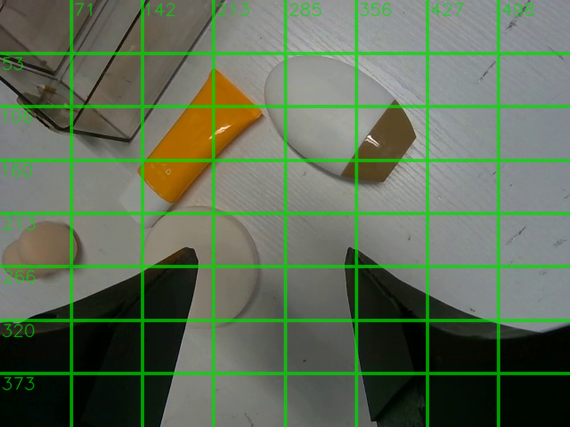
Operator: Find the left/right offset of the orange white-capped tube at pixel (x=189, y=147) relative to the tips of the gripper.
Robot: Left by 5.8 cm
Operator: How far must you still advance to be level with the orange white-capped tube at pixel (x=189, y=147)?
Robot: About 10.3 cm
